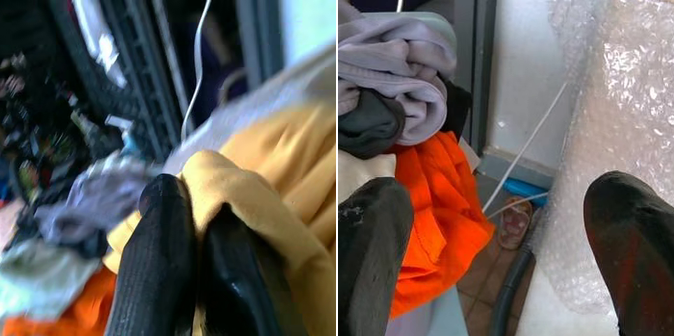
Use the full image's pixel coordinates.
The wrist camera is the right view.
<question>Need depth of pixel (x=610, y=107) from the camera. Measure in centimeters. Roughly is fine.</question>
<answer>Depth: 29 centimeters.</answer>
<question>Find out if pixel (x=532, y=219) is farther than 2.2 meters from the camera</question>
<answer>No</answer>
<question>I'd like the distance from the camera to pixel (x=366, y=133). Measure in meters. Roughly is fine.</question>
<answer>It's 0.29 meters away.</answer>
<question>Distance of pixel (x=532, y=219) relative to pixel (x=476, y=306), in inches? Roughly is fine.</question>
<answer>My estimate is 11 inches.</answer>
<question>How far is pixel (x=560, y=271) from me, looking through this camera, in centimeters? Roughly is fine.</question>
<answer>Looks like 41 centimeters.</answer>
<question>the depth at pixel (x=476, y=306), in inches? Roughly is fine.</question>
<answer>About 36 inches from the camera.</answer>
